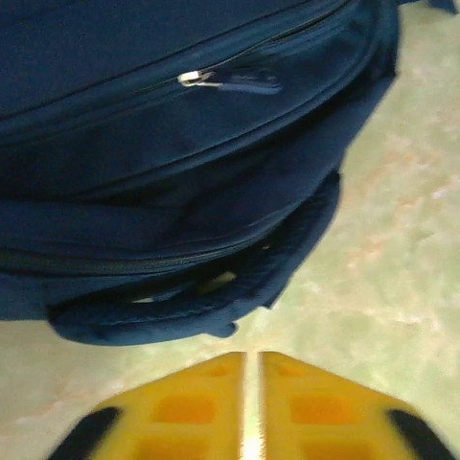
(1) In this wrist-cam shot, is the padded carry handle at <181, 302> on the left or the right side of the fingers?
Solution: Left
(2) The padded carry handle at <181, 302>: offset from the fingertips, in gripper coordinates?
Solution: Left: 3.2 centimetres, then down: 3.9 centimetres, then forward: 6.3 centimetres
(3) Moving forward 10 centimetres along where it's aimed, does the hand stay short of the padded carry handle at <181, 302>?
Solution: No
